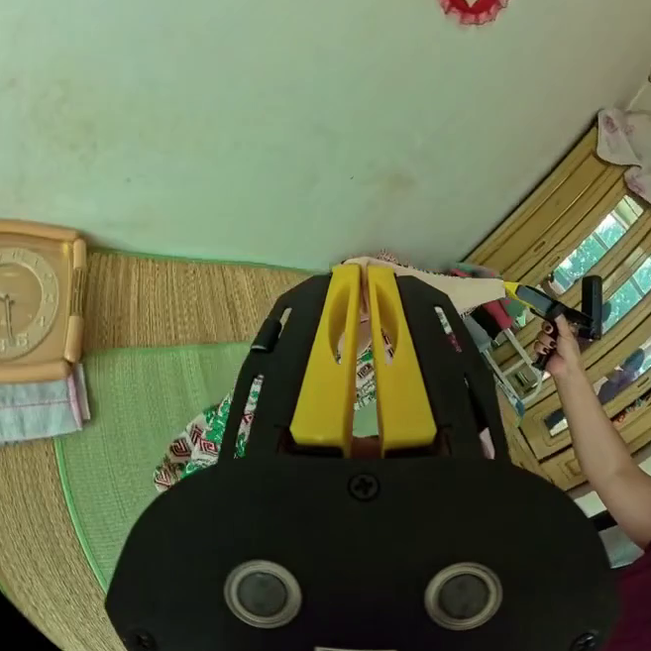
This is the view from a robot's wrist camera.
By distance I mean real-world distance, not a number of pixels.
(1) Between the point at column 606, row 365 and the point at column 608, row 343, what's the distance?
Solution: The distance is about 0.17 m.
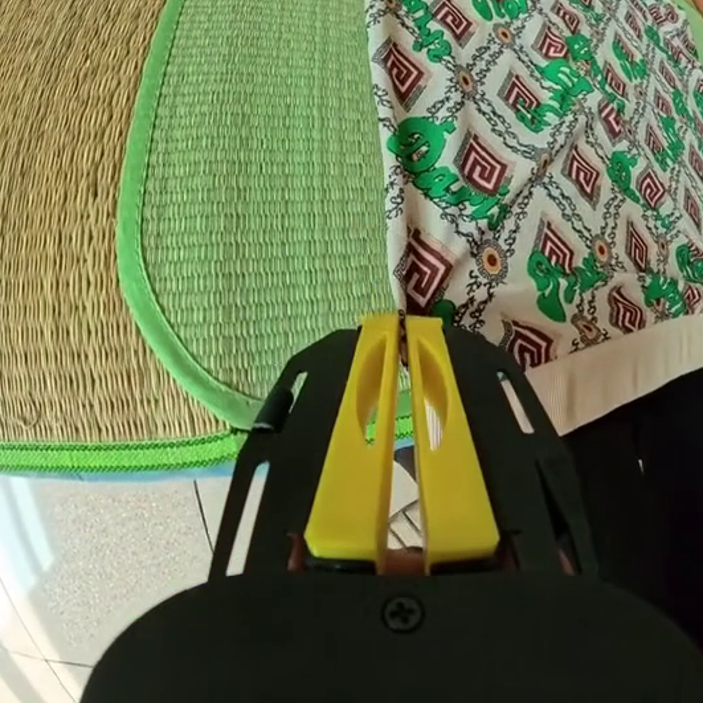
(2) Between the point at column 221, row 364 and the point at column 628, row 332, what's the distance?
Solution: The distance is about 0.35 m.
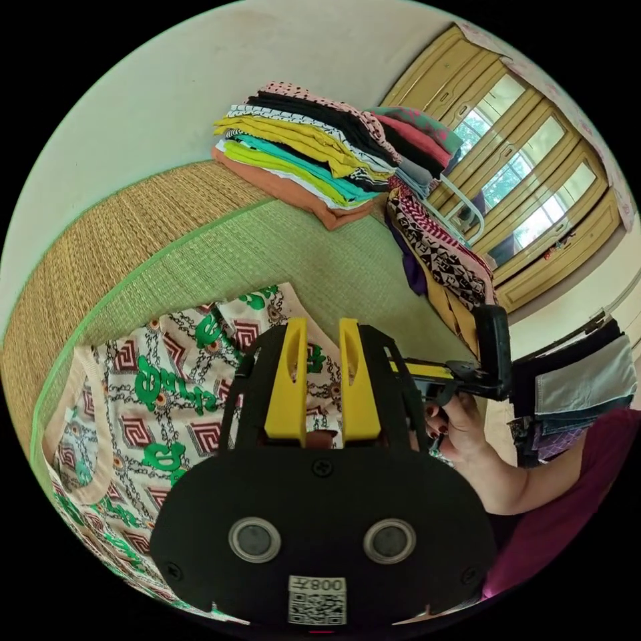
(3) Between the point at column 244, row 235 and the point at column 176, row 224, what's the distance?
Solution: The distance is about 0.16 m.
